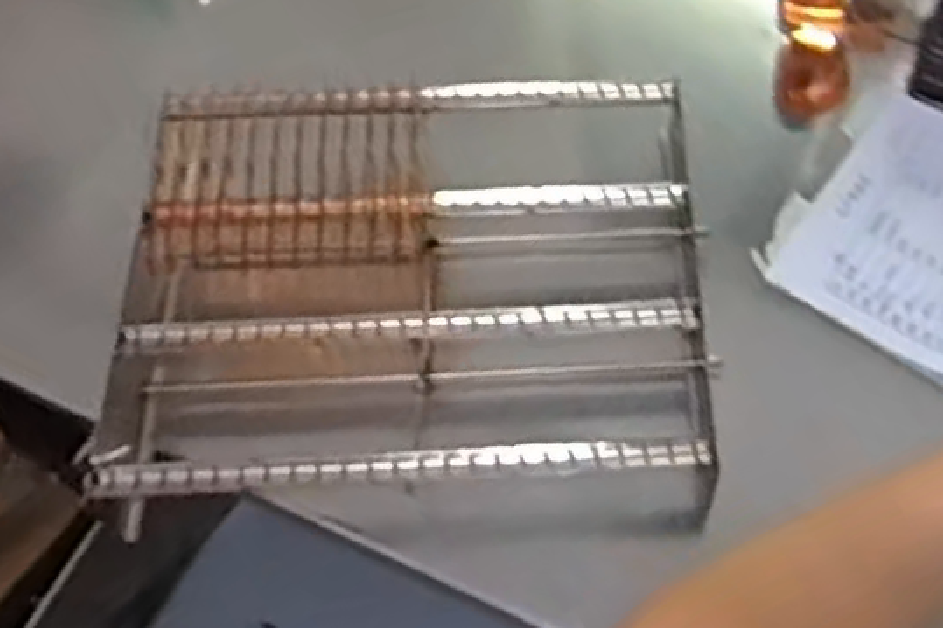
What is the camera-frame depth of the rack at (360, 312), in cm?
65.1
